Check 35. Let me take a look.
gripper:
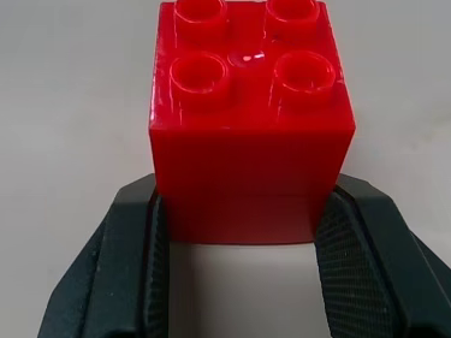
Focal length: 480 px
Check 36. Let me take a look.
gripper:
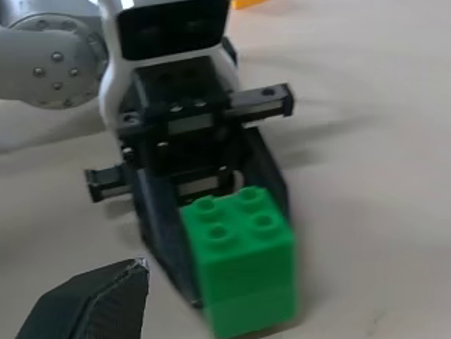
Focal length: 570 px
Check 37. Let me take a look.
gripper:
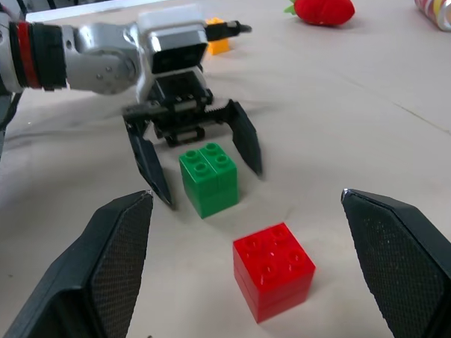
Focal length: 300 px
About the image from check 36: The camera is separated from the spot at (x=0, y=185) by 29.6 cm.
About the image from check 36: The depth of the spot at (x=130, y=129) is 23.7 cm.
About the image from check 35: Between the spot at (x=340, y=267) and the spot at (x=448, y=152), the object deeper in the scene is the spot at (x=448, y=152).
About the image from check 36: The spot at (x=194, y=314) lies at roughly 21.4 cm from the camera.
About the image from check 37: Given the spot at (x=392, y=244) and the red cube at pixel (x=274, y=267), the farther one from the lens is the red cube at pixel (x=274, y=267).
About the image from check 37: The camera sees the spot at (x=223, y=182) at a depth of 20.1 cm.
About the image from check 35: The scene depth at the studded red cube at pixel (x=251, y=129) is 7.2 cm.
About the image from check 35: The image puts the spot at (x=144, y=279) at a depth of 6.6 cm.
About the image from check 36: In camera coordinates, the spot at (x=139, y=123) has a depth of 23.8 cm.
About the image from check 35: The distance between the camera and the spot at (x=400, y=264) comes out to 6.8 cm.
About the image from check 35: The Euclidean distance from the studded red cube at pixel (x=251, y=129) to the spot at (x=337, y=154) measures 1.5 cm.
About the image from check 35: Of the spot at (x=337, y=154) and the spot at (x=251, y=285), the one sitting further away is the spot at (x=251, y=285).
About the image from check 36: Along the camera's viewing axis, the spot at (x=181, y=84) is 24.7 cm out.
